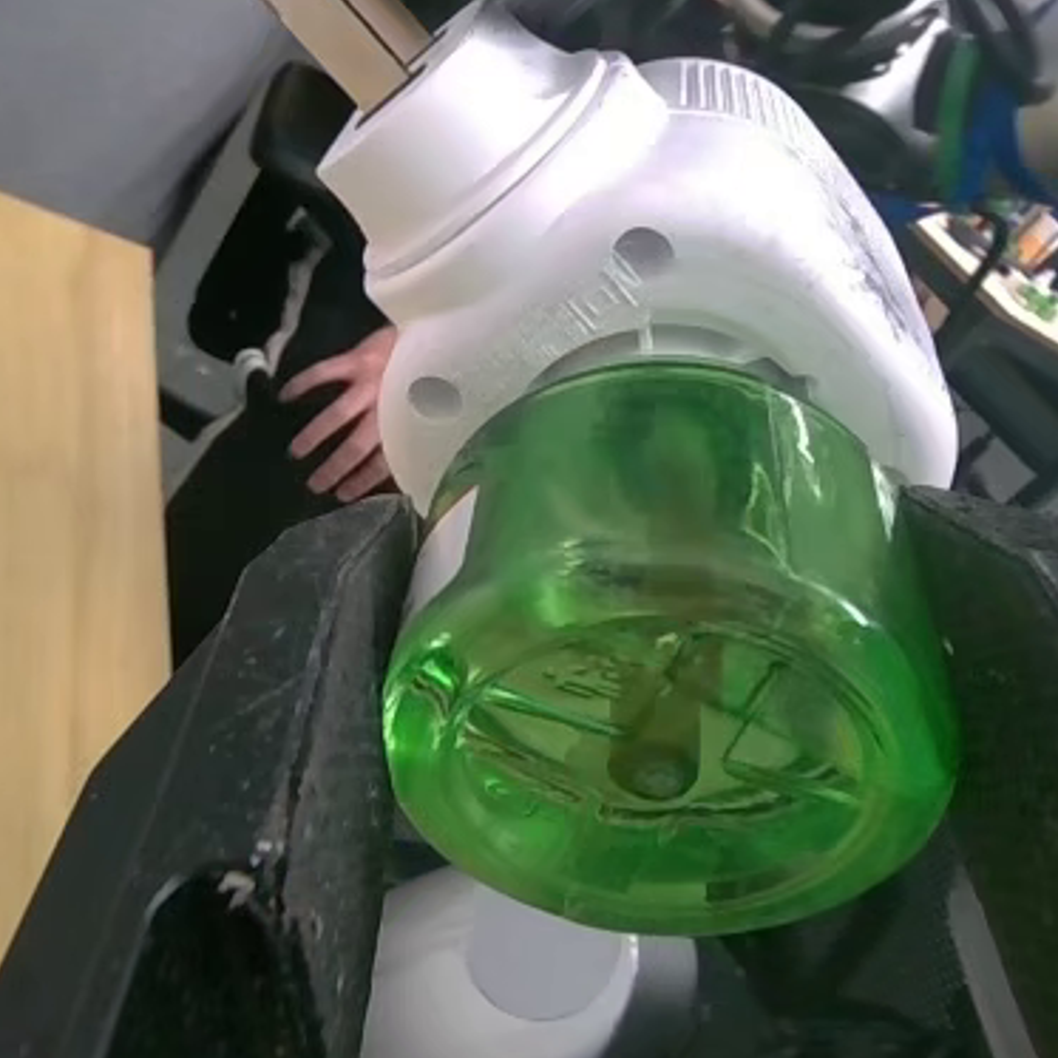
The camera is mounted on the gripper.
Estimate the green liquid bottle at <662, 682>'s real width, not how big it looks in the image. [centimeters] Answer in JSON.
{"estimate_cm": 4.0}
